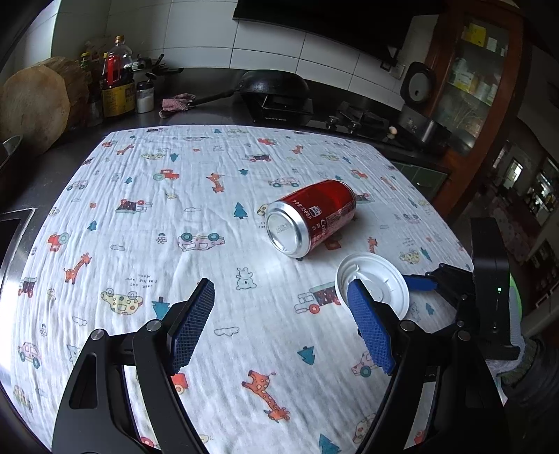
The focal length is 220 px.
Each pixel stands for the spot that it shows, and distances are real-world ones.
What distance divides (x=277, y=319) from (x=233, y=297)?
0.047 meters

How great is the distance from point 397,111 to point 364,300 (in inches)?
59.56

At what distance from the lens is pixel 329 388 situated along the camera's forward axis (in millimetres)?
146

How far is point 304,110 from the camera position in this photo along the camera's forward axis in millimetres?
748

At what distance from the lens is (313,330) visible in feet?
0.609

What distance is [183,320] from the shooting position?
7.6cm

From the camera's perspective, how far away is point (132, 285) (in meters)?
0.173

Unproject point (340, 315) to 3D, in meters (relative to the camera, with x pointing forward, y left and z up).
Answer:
(0.203, -0.061, -0.092)

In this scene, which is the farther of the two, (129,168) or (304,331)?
(129,168)

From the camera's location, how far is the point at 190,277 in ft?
0.651

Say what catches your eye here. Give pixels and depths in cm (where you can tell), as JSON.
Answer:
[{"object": "wooden chopping block", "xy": [35, 101]}, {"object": "gas hob", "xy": [360, 121], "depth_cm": 82.8}, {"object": "patterned cloth", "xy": [175, 217], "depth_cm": 24.9}, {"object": "dented red Coke can", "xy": [311, 217], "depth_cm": 20.8}, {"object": "lid", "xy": [377, 283], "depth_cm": 23.6}, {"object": "black wok", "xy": [273, 84], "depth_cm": 65.5}]

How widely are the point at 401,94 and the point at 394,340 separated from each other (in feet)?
4.424

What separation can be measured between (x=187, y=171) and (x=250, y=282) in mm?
219

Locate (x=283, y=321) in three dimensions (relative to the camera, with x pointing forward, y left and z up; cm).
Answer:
(18.8, -0.2, -9.0)

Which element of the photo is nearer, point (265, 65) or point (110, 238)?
point (110, 238)

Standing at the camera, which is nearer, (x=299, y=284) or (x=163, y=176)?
(x=299, y=284)

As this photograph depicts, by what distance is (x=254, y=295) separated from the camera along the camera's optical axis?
0.658 ft

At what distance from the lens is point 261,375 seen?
14.7cm
